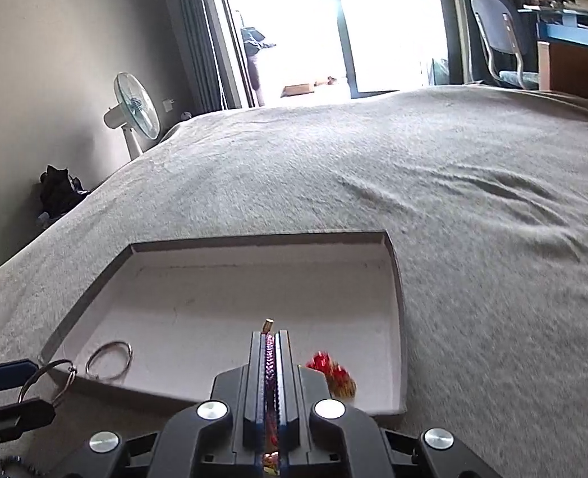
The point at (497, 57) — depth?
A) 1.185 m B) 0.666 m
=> A
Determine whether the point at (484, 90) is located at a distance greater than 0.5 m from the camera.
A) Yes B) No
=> A
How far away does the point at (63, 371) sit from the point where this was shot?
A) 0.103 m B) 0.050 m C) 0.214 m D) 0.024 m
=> C
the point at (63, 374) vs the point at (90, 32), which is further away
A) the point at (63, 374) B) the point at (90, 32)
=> B
